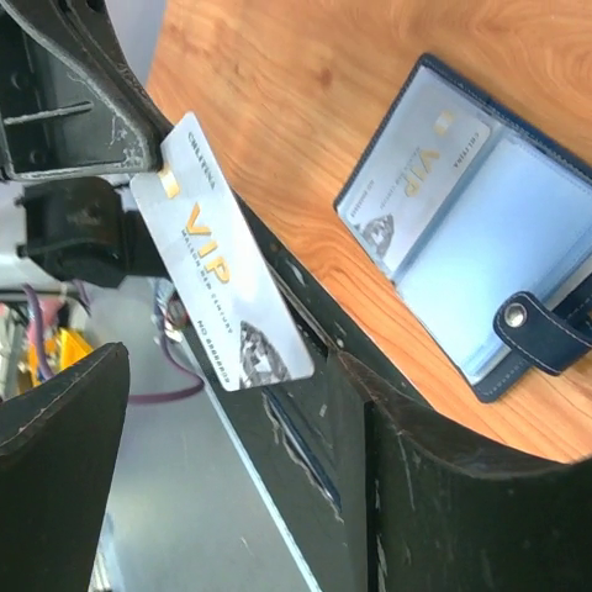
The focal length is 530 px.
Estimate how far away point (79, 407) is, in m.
0.107
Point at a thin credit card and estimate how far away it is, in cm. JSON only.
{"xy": [202, 237], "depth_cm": 16.8}
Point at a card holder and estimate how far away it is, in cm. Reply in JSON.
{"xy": [503, 237], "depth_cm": 23.2}
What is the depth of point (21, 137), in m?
0.209
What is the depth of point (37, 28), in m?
0.181
